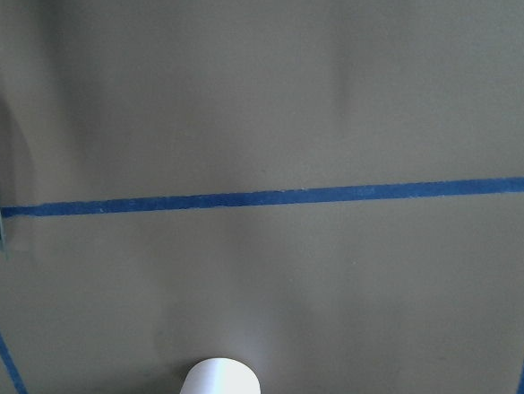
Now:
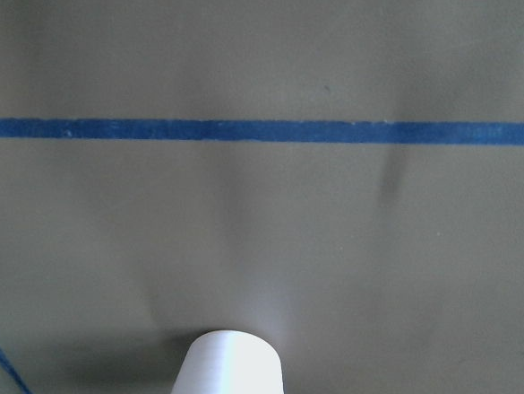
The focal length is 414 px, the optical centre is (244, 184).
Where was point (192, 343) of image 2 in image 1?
[188, 372]
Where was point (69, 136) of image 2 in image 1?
[101, 212]
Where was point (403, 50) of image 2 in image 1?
[304, 147]
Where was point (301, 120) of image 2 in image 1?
[251, 191]
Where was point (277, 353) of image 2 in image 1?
[255, 375]
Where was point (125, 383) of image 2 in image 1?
out of view
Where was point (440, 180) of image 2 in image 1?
[345, 225]
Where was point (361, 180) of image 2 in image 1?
[295, 228]
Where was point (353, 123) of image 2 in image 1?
[283, 191]
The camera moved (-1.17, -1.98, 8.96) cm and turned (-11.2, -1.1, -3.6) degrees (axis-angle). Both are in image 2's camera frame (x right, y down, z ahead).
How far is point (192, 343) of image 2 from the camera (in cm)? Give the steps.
Match in image 1: (188, 372)
Lens distortion: small
Without the rotation = (188, 372) rotated by (11.2, 1.1, 3.6) degrees = (191, 278)
Shift in y = 278 − 343 = -65 px
Pixels from centre = 278 − 184 = 94 px
Depth = (focal length × move down − pixels from centre × move ahead) ÷ shift = (414 × (-1.98) − 94 × 8.96) ÷ (-65) = (-819.72 − 842.24) ÷ (-65) = -1661.96 ÷ (-65) = 25.6 cm
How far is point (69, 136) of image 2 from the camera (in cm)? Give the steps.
Match in image 1: (101, 212)
Lens distortion: small
Without the rotation = (101, 212) rotated by (11.2, 1.1, 3.6) degrees = (110, 122)
Shift in x = 110 − 69 = 41 px
Pixels from centre = 110 − 244 = -134 px
Depth = (focal length × move right − pixels from centre × move ahead) ÷ shift = (414 × (-1.17) − (-134) × 8.96) ÷ 41 = (-484.38 − (-1200.64)) ÷ 41 = 716.26 ÷ 41 = 17.5 cm
